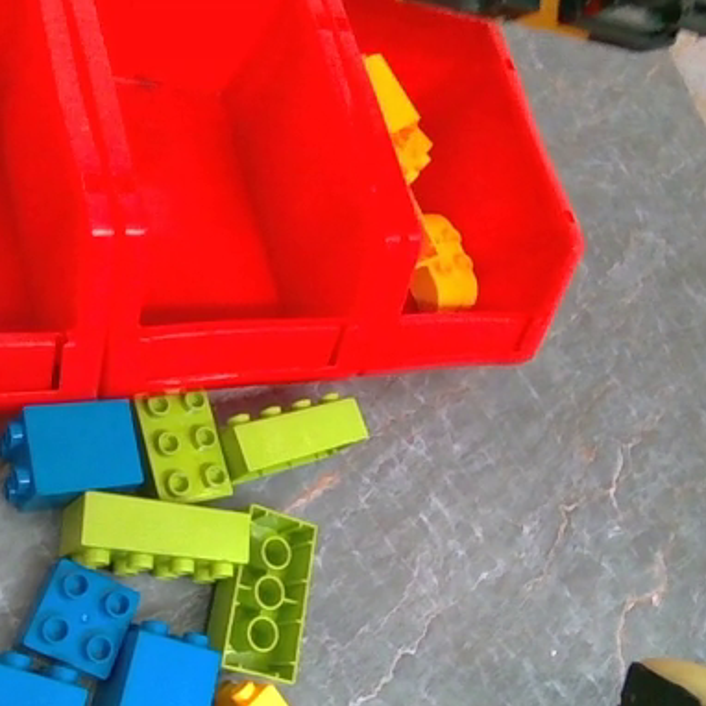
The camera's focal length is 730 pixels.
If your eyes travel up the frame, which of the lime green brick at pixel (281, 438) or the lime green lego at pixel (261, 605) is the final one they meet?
the lime green brick
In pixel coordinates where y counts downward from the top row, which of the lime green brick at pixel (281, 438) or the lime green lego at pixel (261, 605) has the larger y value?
the lime green lego
